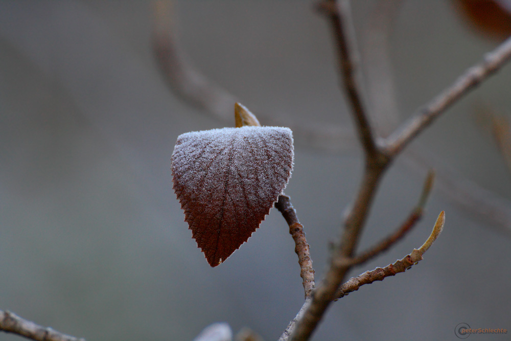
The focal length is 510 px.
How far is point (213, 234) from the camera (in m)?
0.145
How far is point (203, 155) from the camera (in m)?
0.148
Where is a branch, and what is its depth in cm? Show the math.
Position in the image: (286, 211)
Endpoints: (237, 103), (314, 287)
Span in pixels = √((314 - 237)² + (287 - 103)²) = 199 px
Physical span ≈ 6.1 cm
Depth = focal length × physical span / span in pixels = 510 × 6.1 / 199 = 15.6 cm
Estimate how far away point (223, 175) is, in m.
0.145
